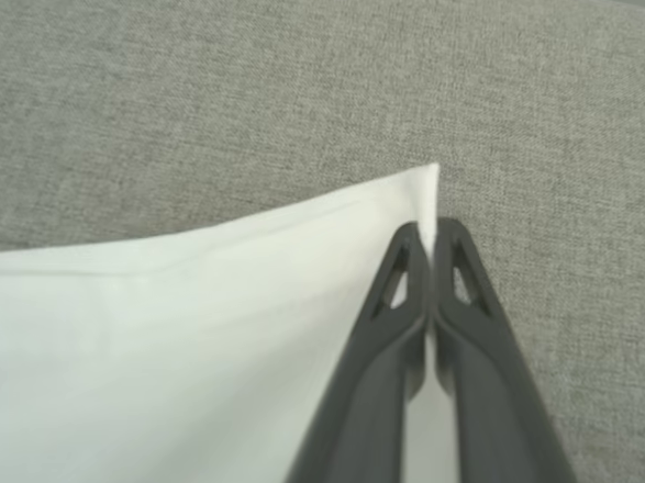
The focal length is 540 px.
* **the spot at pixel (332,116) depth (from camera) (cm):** 15.3
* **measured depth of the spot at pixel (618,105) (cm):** 15.3
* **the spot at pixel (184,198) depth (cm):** 14.6
